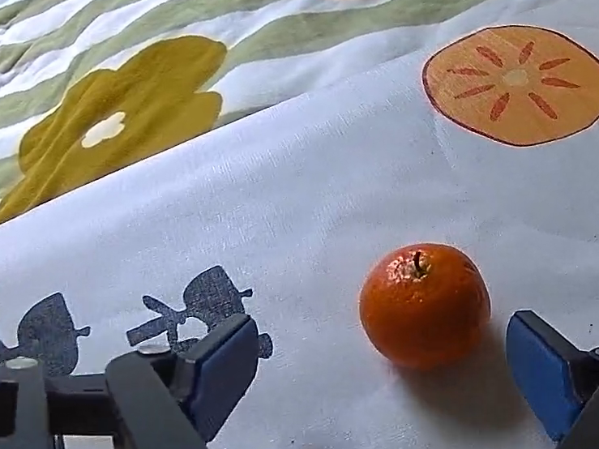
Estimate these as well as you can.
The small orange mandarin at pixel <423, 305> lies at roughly 16.0 cm from the camera.
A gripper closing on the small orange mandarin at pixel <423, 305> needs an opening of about 3.6 cm.
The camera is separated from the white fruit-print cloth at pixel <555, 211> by 20.9 cm.
